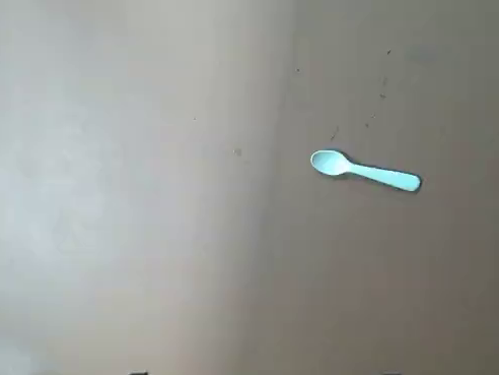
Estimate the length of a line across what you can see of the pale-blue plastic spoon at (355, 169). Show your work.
Physical size: about 16.2 cm
Edges: (310, 156), (419, 188)
Apparent size = sqrt((419 - 310)^2 + (188 - 156)^2) = 114 px
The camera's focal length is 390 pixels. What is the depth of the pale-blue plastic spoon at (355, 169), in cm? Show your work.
Depth = focal length * physical size / apparent size = 390 * 16.2 / 114 = 55.4 cm
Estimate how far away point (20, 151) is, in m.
0.557
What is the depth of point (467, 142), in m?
0.544
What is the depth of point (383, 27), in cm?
51.0
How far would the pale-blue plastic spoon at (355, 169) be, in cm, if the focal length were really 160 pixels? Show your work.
Depth = focal length * physical size / apparent size = 160 * 16.2 / 114 = 22.7 cm
